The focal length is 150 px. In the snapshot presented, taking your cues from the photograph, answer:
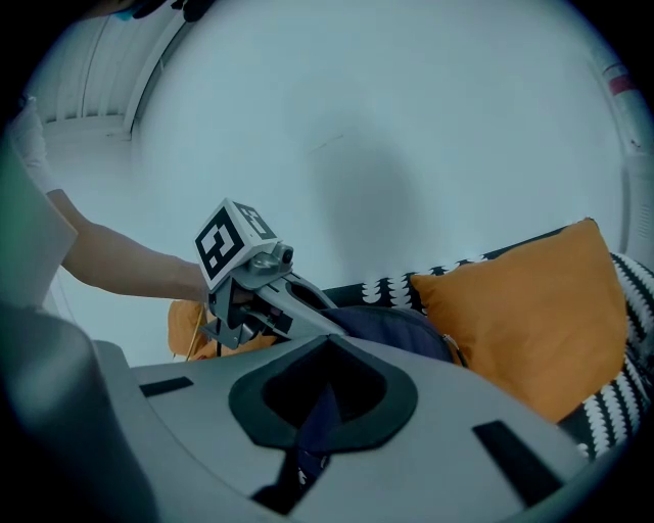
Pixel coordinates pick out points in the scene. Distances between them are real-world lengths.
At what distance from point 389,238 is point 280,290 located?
30.2 cm

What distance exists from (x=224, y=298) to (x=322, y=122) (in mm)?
432

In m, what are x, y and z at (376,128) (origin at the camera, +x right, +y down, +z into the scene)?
(0.108, -0.298, 0.283)

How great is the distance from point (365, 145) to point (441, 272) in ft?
1.126

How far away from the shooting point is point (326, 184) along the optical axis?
1.207 feet

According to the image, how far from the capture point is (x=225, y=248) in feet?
0.401

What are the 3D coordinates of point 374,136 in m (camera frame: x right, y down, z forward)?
(0.103, -0.280, 0.292)

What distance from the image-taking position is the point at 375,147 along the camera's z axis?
0.301 m

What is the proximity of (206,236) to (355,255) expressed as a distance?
1.108 feet

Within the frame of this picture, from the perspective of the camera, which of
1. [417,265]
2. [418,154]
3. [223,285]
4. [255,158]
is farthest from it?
[255,158]

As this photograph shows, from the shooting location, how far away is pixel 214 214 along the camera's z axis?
0.129m

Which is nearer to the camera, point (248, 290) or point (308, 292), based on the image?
point (248, 290)

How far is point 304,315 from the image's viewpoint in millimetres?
136

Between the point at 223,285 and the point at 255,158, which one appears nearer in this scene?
the point at 223,285

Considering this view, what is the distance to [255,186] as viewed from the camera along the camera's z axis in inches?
17.02

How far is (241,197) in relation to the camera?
46.4 centimetres

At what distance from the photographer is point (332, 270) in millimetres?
444
